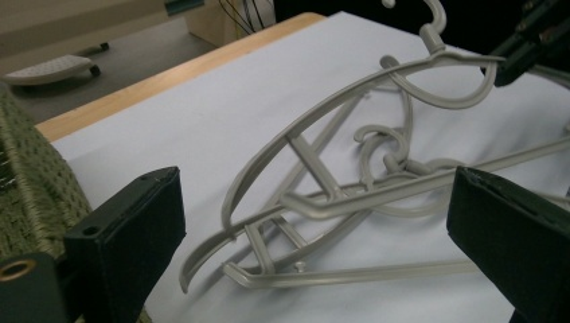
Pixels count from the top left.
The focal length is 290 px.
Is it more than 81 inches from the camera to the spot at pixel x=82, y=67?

no

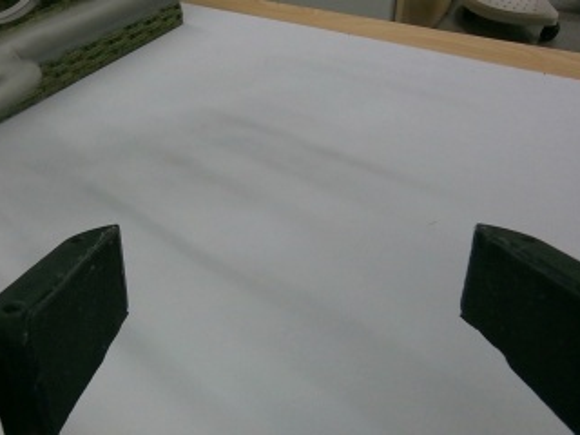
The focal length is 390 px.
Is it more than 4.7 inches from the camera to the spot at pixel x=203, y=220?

yes

